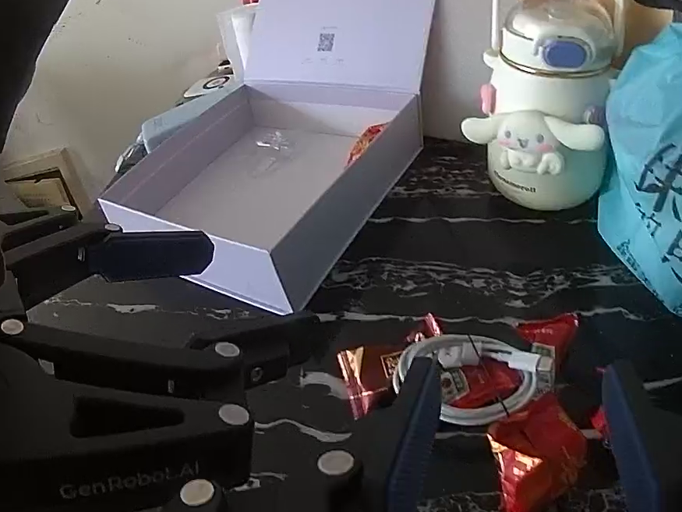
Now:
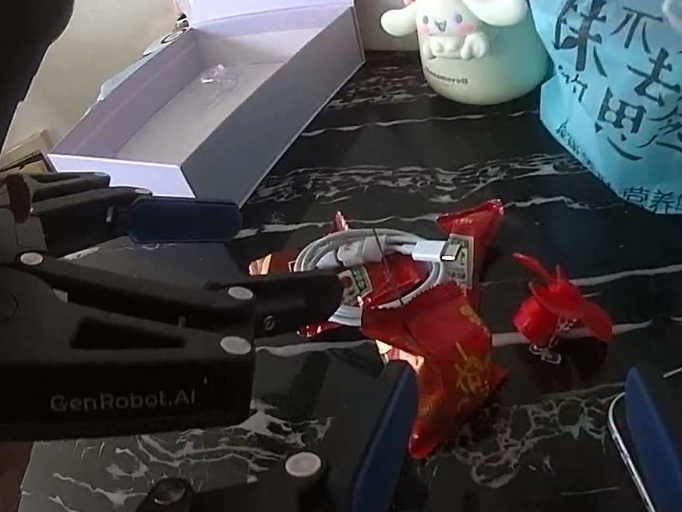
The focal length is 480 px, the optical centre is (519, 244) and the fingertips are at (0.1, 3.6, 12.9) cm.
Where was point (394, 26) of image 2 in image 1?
[474, 133]
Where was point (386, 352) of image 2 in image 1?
[503, 451]
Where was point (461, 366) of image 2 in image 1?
[566, 465]
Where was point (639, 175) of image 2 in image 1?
out of view
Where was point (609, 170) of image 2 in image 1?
[667, 291]
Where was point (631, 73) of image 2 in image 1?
out of view
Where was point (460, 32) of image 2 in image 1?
[539, 150]
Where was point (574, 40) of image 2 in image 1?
[657, 187]
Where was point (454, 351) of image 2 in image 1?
[561, 453]
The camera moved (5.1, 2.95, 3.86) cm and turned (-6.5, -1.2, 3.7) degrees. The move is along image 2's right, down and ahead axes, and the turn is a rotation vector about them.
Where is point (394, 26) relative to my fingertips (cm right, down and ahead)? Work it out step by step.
In image 1: (474, 133)
Lens distortion: too large to triangulate
Estimated depth: about 28.4 cm
Right of the camera: about -8.2 cm
Down from the camera: about -14.3 cm
From the fingertips = (right, down, depth) - fingertips = (-8.2, -14.3, 28.4) - (0.1, 3.6, 12.9) = (-8.3, -17.9, 15.5) cm
Is that point where the fingertips would close? no
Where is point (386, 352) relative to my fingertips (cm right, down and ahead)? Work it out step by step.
In image 1: (503, 451)
Lens distortion: large, but it has little effect on this depth
With the camera's turn undone = (503, 451) rotated by (6.5, 1.2, -3.7) degrees = (525, 389)
Shift in x = 525 - 386 = 139 px
Pixels from centre = 525 - 519 = 6 px
Depth = (focal length * move right - pixels from centre * move ahead) / shift = (480 * 5.1 - 6 * 3.86) / 139 = (2448 - 23.16) / 139 = 2424.84 / 139 = 17.4 cm
Right of the camera: about -5.1 cm
Down from the camera: about 4.1 cm
From the fingertips = (right, down, depth) - fingertips = (-5.1, 4.1, 17.4) - (0.1, 3.6, 12.9) = (-5.2, 0.5, 4.5) cm
Is that point where the fingertips would close? no
